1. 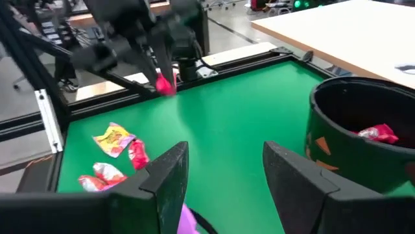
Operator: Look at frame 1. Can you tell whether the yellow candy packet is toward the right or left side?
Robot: left
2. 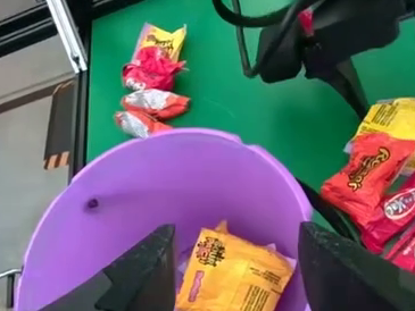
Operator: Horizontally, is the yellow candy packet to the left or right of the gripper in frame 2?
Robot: right
